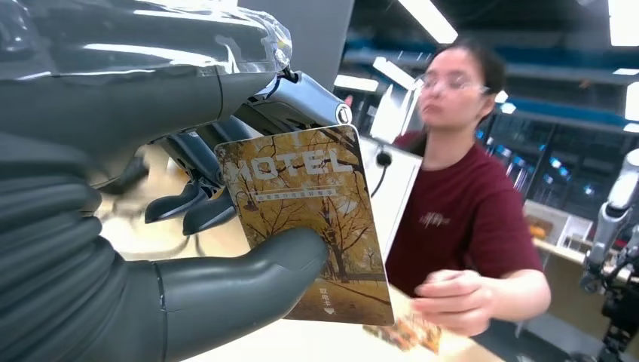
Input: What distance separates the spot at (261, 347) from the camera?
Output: The depth of the spot at (261, 347) is 349 mm.
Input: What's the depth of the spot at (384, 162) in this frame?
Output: The spot at (384, 162) is at a depth of 481 mm.
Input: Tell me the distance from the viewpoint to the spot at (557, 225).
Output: The depth of the spot at (557, 225) is 2481 mm.
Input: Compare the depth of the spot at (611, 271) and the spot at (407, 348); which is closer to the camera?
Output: Measured from the camera, the closer of the spot at (611, 271) and the spot at (407, 348) is the spot at (407, 348).
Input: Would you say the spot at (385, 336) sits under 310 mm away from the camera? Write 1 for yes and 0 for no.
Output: 0
